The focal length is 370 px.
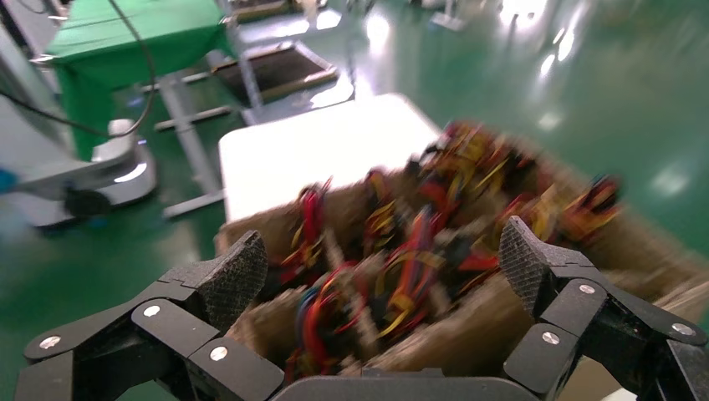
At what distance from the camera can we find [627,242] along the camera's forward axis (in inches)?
14.47

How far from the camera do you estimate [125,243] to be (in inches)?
67.33

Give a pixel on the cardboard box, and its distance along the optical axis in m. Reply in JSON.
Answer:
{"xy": [468, 327], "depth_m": 0.319}

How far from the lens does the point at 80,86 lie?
132.6 centimetres

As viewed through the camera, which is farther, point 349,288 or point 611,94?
point 611,94

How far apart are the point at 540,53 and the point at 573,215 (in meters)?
2.780

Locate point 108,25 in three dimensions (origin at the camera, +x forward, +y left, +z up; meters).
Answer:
(1.428, 0.984, 0.710)

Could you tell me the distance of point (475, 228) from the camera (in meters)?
0.415

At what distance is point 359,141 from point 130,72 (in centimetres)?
99.2

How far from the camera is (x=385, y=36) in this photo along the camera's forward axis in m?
3.351

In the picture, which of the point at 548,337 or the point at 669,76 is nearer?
the point at 548,337

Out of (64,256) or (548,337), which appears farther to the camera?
(64,256)

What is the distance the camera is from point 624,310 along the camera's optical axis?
93 millimetres

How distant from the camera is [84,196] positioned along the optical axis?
171.9 cm

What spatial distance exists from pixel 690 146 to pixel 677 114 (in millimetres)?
309

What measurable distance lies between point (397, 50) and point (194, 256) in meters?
2.380

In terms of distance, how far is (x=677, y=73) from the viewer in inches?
88.18

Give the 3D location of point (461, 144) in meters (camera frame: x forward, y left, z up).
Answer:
(0.444, -0.127, 0.074)
